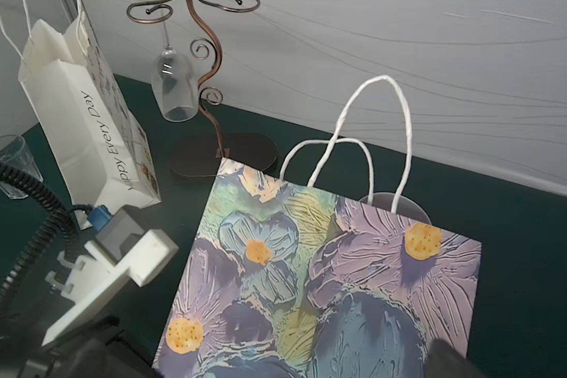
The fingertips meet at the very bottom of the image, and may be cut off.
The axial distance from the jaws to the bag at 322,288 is 12.3 centimetres.
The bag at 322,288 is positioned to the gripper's right.
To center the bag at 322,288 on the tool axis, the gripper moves 4.3 centimetres right and 9.7 centimetres down.
